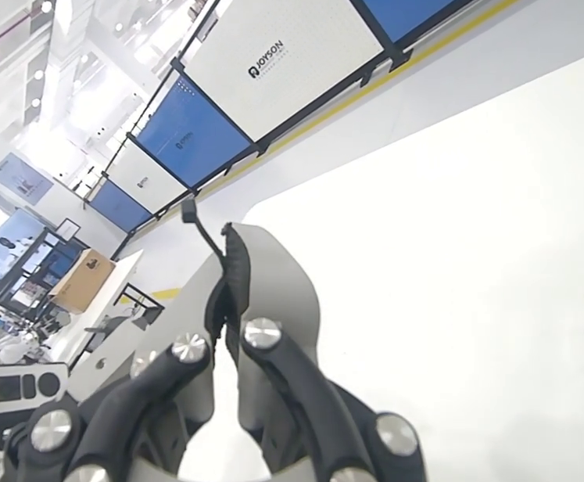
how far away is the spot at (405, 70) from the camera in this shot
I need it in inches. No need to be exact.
85 in.

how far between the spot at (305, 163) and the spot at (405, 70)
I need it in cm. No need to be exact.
73 cm or so.

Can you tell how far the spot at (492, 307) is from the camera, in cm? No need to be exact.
It's 27 cm away.

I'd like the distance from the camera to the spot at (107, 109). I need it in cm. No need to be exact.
Depth: 559 cm.

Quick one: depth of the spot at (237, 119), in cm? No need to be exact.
Roughly 303 cm.

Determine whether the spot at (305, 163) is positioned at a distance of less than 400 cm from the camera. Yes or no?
Yes.

